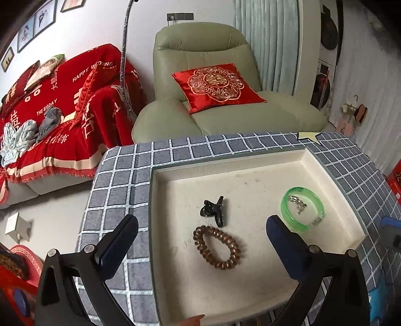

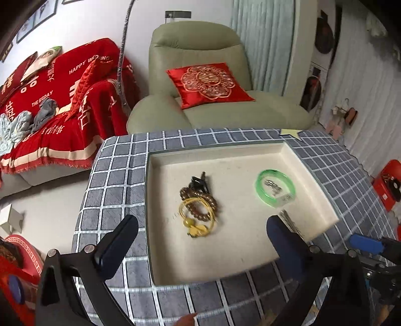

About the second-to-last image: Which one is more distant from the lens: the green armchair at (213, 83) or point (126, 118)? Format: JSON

{"estimate": "green armchair at (213, 83)"}

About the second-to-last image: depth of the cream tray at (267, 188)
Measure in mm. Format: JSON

{"estimate_mm": 225}

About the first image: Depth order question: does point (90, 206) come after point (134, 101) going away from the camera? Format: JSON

{"estimate": false}

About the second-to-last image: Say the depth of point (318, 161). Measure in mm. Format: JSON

{"estimate_mm": 226}

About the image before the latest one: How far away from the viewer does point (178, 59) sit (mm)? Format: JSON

{"estimate_mm": 815}

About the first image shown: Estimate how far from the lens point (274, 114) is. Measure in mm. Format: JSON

{"estimate_mm": 625}

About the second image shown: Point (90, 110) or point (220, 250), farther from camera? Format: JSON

{"estimate": "point (90, 110)"}

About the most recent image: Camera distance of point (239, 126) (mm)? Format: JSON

{"estimate_mm": 602}

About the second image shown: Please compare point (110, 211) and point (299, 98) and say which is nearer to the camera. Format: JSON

{"estimate": "point (110, 211)"}

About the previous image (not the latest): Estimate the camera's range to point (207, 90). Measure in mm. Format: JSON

{"estimate_mm": 695}

